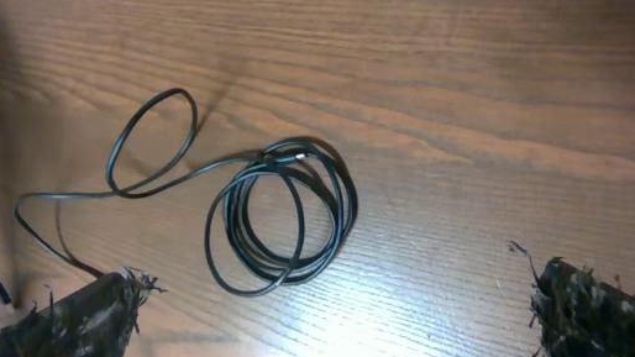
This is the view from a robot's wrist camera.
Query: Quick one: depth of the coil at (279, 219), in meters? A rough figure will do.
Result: roughly 0.34 m
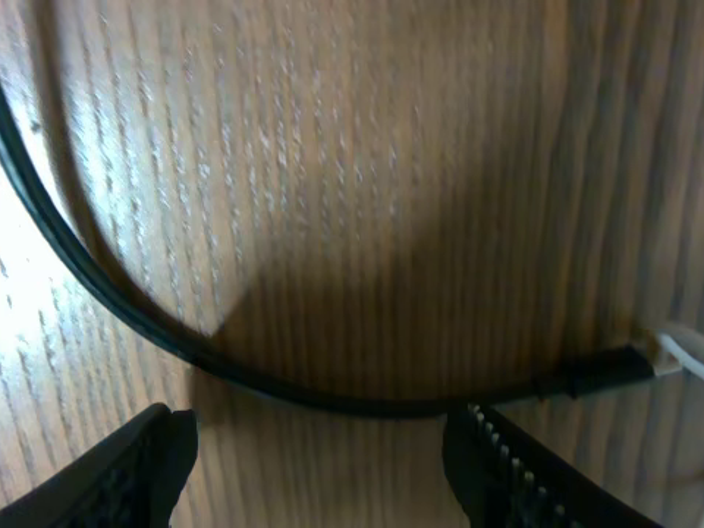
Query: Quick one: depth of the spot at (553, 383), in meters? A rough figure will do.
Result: roughly 0.12 m
